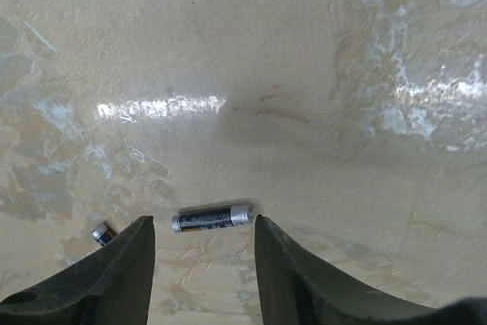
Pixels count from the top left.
Check whether the battery at (230,216) lies right of the TCP. Format: JSON
=> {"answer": true}
